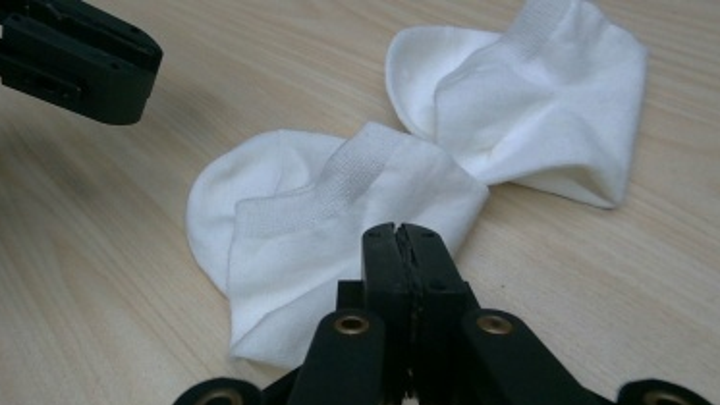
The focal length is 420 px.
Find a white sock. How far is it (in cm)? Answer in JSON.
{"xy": [524, 99], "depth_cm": 15.8}
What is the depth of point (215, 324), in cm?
14.5
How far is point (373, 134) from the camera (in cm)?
14.3
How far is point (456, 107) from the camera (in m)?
0.153
